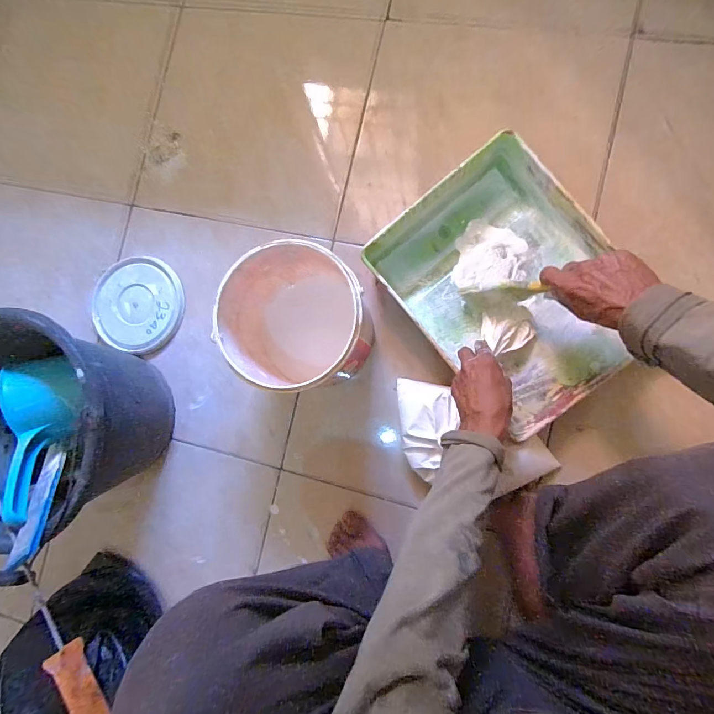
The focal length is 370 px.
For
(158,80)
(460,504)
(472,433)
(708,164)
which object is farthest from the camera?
(158,80)

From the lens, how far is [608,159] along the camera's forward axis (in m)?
0.580

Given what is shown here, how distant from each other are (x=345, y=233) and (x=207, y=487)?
503 millimetres

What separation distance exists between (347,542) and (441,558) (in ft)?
1.008

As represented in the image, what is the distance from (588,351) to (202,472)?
0.642 m

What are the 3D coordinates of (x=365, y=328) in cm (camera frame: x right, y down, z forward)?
(1.4, -4.6, 60.3)

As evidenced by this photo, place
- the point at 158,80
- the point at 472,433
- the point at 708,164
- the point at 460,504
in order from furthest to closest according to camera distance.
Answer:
1. the point at 158,80
2. the point at 708,164
3. the point at 472,433
4. the point at 460,504

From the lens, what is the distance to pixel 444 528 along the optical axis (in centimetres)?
34.2

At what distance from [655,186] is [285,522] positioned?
787 mm

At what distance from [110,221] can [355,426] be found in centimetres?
59.9

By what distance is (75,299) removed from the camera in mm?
739

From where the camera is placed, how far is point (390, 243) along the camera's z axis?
55.5 centimetres

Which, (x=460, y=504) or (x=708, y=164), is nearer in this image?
(x=460, y=504)

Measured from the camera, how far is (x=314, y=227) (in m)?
0.641

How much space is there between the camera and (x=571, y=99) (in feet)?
1.921

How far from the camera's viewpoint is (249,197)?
2.168 ft

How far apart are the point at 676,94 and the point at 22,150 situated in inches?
44.67

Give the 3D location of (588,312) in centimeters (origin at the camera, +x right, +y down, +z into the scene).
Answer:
(26.2, -5.0, 42.0)

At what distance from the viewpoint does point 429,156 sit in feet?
2.064

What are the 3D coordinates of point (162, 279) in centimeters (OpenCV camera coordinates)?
(-35.0, -14.0, 66.9)

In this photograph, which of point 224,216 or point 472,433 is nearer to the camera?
point 472,433

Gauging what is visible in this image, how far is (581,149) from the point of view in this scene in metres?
0.585

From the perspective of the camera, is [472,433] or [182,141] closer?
[472,433]
